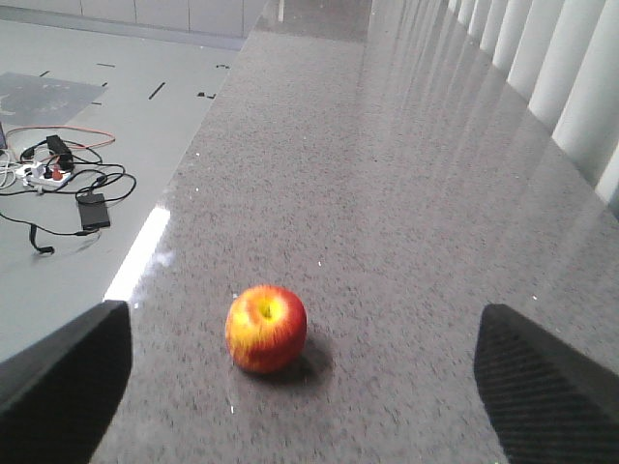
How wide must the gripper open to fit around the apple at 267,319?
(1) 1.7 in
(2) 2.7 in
(2)
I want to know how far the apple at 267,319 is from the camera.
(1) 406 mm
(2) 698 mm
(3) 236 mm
(1)
